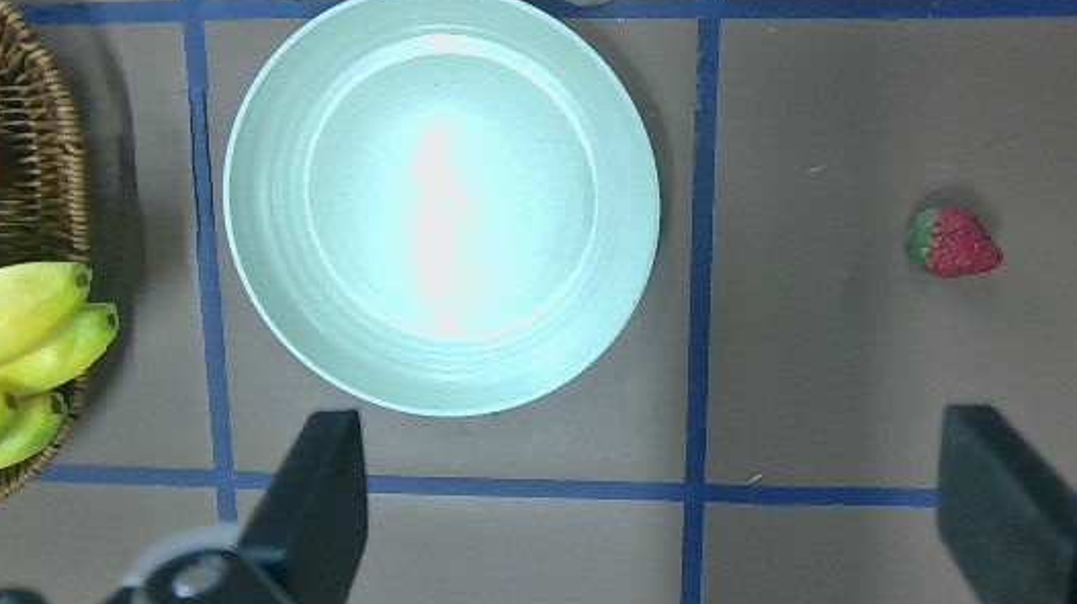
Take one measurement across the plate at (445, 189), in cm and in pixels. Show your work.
Physical size ≈ 19.5 cm
Edges: (224, 199), (658, 199)
Apparent size = 658 − 224 = 434 px
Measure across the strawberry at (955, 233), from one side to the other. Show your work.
Physical size ≈ 3.0 cm
Edges: (955, 207), (955, 277)
Apparent size = 277 − 207 = 70 px
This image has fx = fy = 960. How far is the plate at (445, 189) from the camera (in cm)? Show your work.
Depth = focal length × physical size ÷ apparent size = 960 × 19.5 ÷ 434 = 43.1 cm
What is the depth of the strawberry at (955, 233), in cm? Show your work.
Depth = focal length × physical size ÷ apparent size = 960 × 3.0 ÷ 70 = 41.1 cm
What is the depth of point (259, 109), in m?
0.425
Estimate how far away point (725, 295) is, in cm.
45.1
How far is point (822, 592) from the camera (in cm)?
47.7
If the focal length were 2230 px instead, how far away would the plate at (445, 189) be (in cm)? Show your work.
Depth = focal length × physical size ÷ apparent size = 2230 × 19.5 ÷ 434 = 100.2 cm
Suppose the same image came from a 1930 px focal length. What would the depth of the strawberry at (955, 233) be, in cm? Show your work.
Depth = focal length × physical size ÷ apparent size = 1930 × 3.0 ÷ 70 = 82.7 cm
